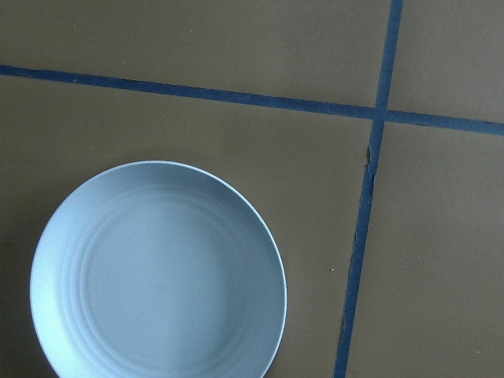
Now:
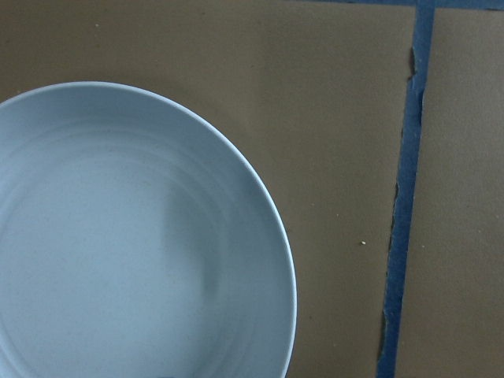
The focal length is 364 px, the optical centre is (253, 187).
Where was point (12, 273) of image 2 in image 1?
[100, 277]
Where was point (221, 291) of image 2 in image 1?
[238, 296]
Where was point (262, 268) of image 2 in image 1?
[266, 283]
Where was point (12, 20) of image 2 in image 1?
[107, 109]
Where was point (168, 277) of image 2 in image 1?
[204, 285]
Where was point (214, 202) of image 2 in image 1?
[237, 238]
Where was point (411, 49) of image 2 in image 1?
[368, 147]
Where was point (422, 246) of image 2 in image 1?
[369, 274]
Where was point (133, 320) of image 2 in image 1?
[179, 312]
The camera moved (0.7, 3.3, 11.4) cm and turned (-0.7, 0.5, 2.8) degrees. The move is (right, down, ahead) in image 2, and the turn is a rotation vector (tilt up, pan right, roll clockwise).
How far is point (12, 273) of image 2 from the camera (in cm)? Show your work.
Same point in image 1: (100, 277)
Lens distortion: small
Corrected for the turn = (100, 277) rotated by (0.7, -0.5, -2.8) degrees = (101, 280)
Parallax in x = 101 - 12 = 89 px
Pixels from centre = 101 - 253 = -152 px
Depth = (focal length × move right - pixels from centre × move ahead) / parallax = (364 × 0.7 - (-152) × 11.4) / 89 = (254.8 - (-1732.8)) / 89 = 1987.6 / 89 = 22.3 cm
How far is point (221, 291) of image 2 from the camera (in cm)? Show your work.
Same point in image 1: (238, 296)
Lens distortion: small
Corrected for the turn = (238, 296) rotated by (0.7, -0.5, -2.8) degrees = (240, 292)
Parallax in x = 240 - 221 = 19 px
Pixels from centre = 240 - 253 = -13 px
Depth = (focal length × move right - pixels from centre × move ahead) / parallax = (364 × 0.7 - (-13) × 11.4) / 19 = (254.8 - (-148.2)) / 19 = 403 / 19 = 21.2 cm
